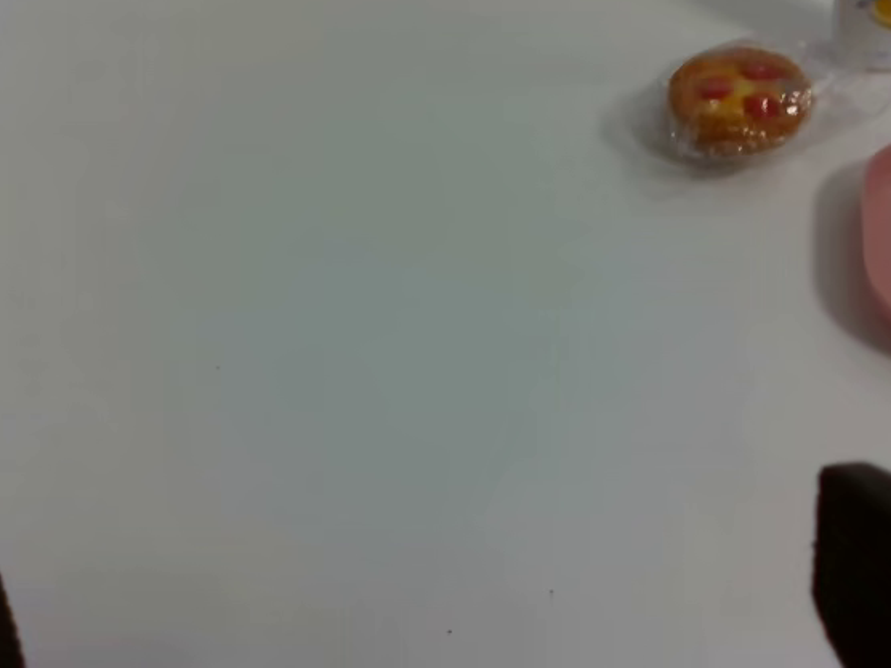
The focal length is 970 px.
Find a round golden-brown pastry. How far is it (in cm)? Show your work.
Position in the image: (741, 100)
Endpoints: (673, 115), (811, 84)
Apparent span = sqrt((811 - 673)^2 + (115 - 84)^2) = 141 px
True span ≈ 7.3 cm
Depth = focal length * true span / apparent span = 970 * 7.3 / 141 = 50.2 cm
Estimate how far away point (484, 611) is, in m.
0.360
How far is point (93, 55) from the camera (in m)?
0.585
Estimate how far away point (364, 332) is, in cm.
44.5
